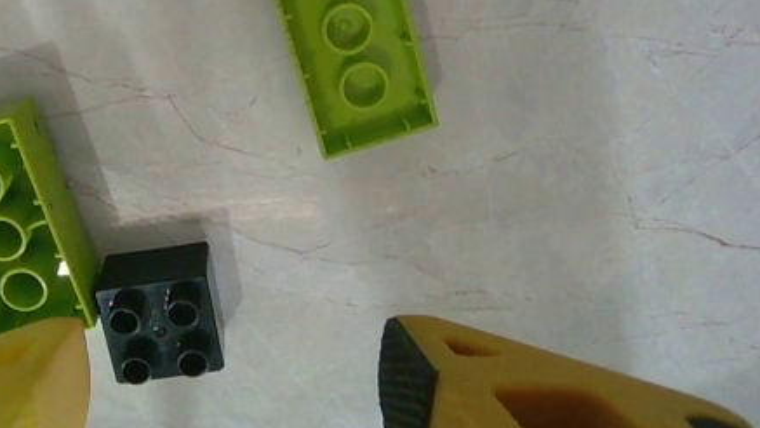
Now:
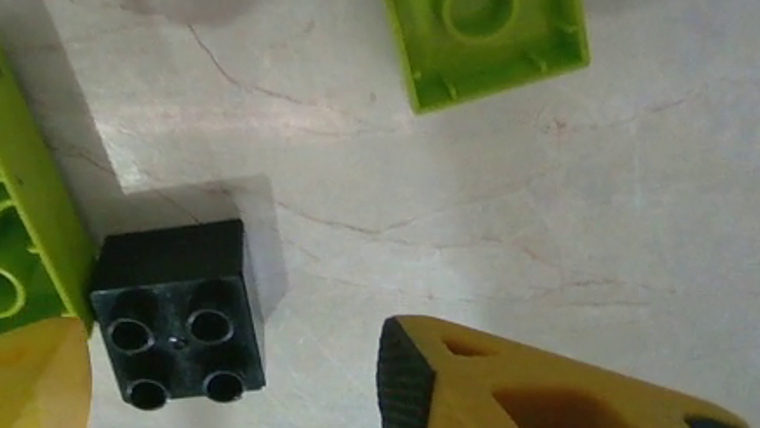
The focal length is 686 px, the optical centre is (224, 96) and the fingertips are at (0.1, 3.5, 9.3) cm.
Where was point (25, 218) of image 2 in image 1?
[54, 232]
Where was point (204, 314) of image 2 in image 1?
[178, 304]
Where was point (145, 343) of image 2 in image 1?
[135, 329]
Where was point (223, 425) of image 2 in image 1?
[194, 416]
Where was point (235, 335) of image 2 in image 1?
[200, 321]
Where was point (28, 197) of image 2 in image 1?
[56, 218]
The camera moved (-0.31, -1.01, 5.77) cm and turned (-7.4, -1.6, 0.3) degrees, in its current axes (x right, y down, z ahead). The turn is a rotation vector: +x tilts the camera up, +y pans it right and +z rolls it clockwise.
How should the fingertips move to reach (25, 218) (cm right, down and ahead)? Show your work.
Same point in image 1: (54, 232)
Lens distortion: small
Corrected for the turn = (54, 232) rotated by (7.4, 1.6, -0.3) degrees = (77, 142)
Parallax in y = 142 - 218 = -76 px
Pixels from centre = 142 - 96 = 46 px
Depth = (focal length × move down - pixels from centre × move ahead) / parallax = (686 × (-1.01) - 46 × 5.77) / (-76) = (-692.86 - 265.42) / (-76) = -958.28 / (-76) = 12.6 cm
Right of the camera = (x - centre x) × depth / focal length = (25 - 224) × 12.6 / 686 = -3.7 cm
Down from the camera = (y - centre y) × depth / focal length = (218 - 96) × 12.6 / 686 = 2.2 cm
Offset = (right, down, depth) - fingertips = (-3.7, 2.2, 12.6) - (0.1, 3.5, 9.3) = (-3.8, -1.3, 3.3) cm
Between the fingers? no
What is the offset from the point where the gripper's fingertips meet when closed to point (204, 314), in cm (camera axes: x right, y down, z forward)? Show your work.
Same point in image 1: (178, 304)
Lens distortion: small
Corrected for the turn = (178, 304) rotated by (7.4, 1.6, -0.3) degrees = (199, 210)
Parallax in y = 210 - 314 = -104 px
Pixels from centre = 210 - 96 = 114 px
Depth = (focal length × move down - pixels from centre × move ahead) / parallax = (686 × (-1.01) - 114 × 5.77) / (-104) = (-692.86 - 657.78) / (-104) = -1350.64 / (-104) = 13.0 cm
Right of the camera = (x - centre x) × depth / focal length = (204 - 224) × 13.0 / 686 = -0.4 cm
Down from the camera = (y - centre y) × depth / focal length = (314 - 96) × 13.0 / 686 = 4.1 cm
Offset = (right, down, depth) - fingertips = (-0.4, 4.1, 13.0) - (0.1, 3.5, 9.3) = (-0.5, 0.6, 3.7) cm
Between the fingers? no
